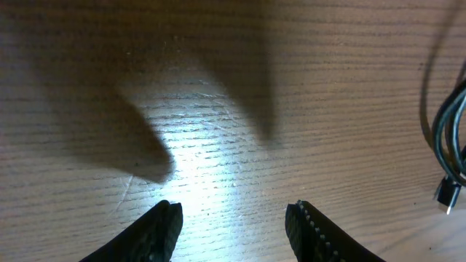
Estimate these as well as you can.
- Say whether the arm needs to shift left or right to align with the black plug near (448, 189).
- Right, no doubt.
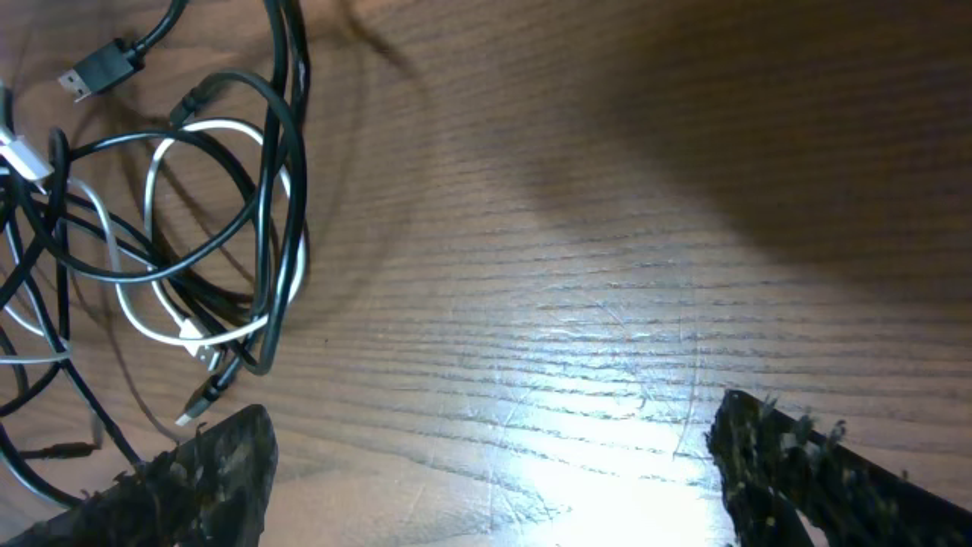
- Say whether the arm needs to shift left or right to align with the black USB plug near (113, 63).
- Left, no doubt.
